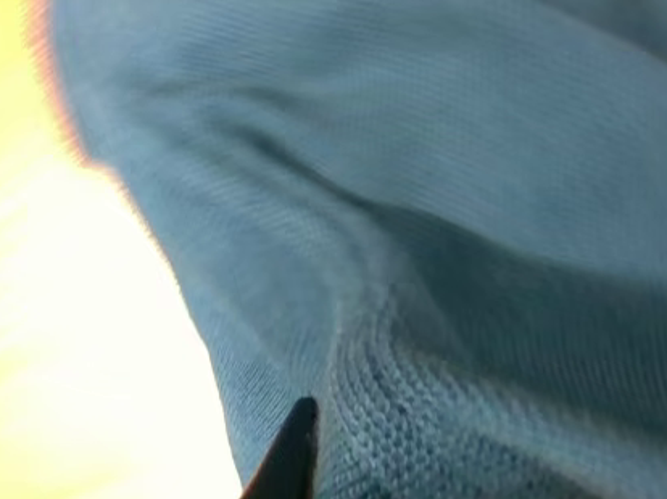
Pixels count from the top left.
Operator question: how far should I jog the arm left/right and up/down to center on the blue cloth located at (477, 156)?

The move is 1.5 inches right and 1.2 inches up.

Measured only along the gripper's pointing direction, how far away from the fingertips is the blue cloth?

2.7 inches forward.

